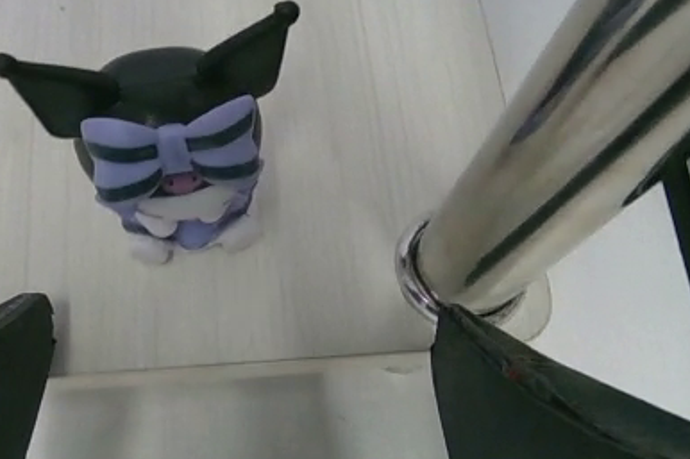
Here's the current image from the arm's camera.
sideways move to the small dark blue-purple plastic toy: left: 12 millimeters
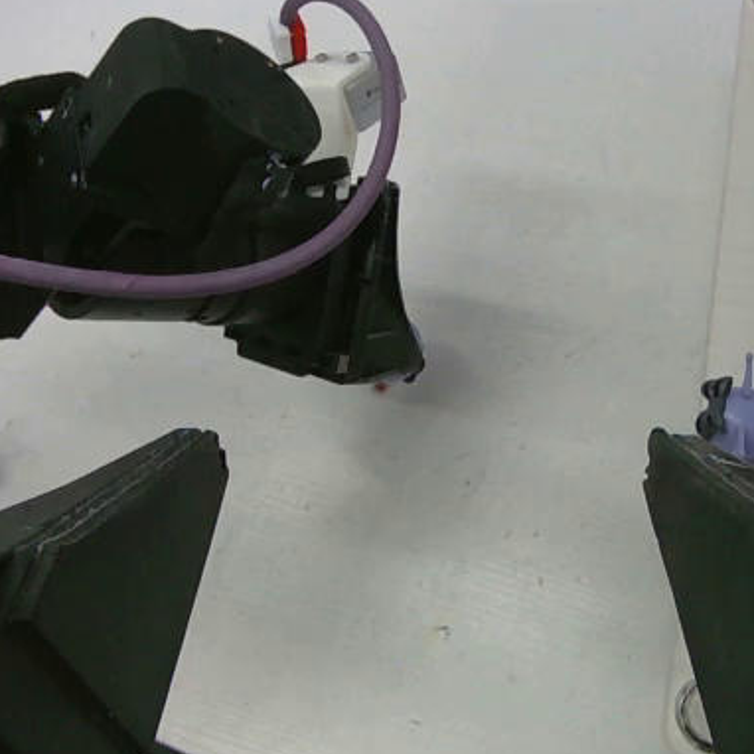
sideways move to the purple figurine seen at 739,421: right: 146 millimeters
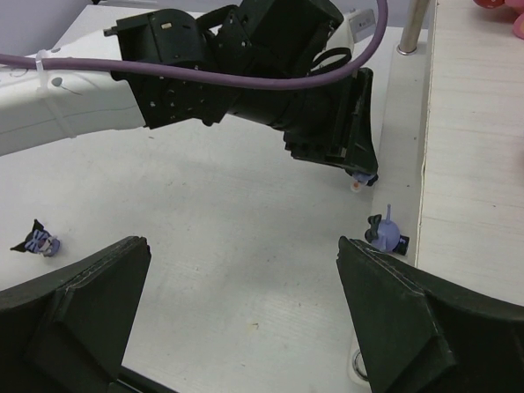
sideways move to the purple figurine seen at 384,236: right: 152 millimeters
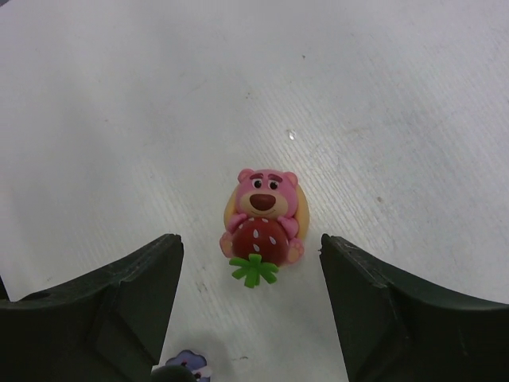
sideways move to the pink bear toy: right: 10 millimeters
